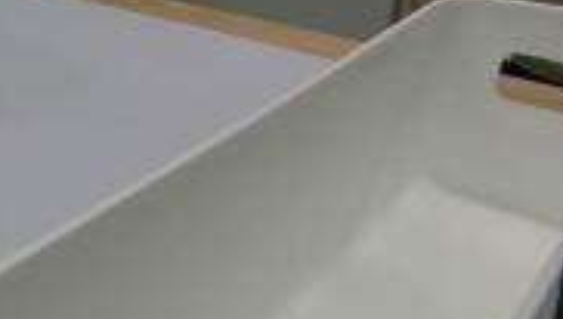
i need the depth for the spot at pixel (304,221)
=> 0.263 metres
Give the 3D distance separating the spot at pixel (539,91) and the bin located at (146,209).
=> 0.378 metres
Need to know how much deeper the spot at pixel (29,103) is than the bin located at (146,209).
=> 0.255 metres
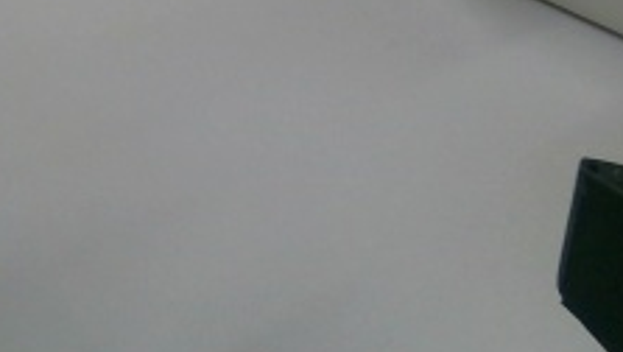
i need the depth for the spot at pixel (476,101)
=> 0.319 metres
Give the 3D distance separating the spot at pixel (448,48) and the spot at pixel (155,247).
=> 0.221 metres
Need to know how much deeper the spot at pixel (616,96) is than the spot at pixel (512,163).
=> 0.064 metres
